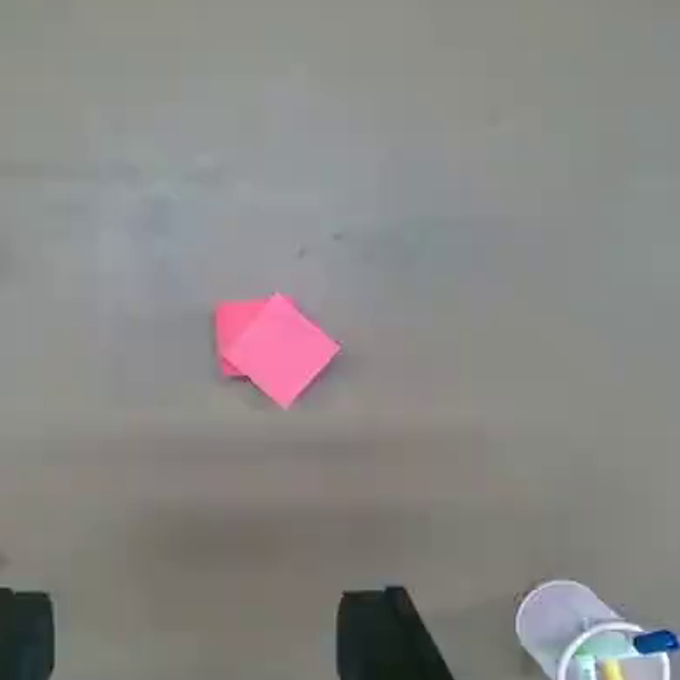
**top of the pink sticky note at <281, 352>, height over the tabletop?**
Its top is 4.8 inches up.

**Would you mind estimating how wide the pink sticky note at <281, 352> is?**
roughly 2.3 inches

